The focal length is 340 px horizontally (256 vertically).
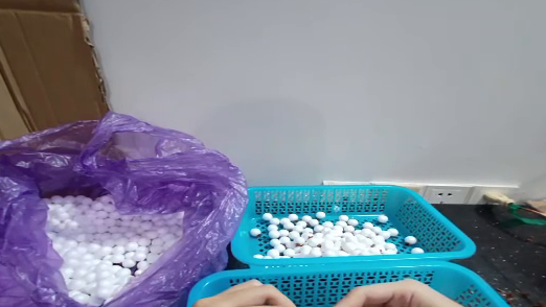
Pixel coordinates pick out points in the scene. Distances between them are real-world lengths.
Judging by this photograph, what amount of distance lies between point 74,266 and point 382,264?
0.34 metres

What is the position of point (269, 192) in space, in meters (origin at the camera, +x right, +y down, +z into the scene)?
(-0.005, 0.082, 0.514)

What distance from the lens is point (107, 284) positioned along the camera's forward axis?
0.32 meters

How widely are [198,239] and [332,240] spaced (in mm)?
193

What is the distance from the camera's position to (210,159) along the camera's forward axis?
0.39 metres

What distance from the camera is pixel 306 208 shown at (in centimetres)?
51.8

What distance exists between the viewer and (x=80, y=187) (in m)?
0.45

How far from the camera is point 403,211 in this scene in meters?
0.50

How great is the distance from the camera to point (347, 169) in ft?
1.86

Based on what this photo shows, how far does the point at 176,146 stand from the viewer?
477 millimetres

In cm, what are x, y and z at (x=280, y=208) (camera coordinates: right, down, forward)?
(1.2, 11.5, 51.2)

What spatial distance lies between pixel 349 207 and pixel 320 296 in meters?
0.24

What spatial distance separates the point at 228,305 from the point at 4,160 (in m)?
0.33

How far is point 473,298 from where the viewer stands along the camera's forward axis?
0.987 ft

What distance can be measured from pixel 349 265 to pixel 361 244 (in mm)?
65

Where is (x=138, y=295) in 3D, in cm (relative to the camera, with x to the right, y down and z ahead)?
(-11.3, 15.8, 26.0)

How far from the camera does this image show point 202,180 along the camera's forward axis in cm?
37.7
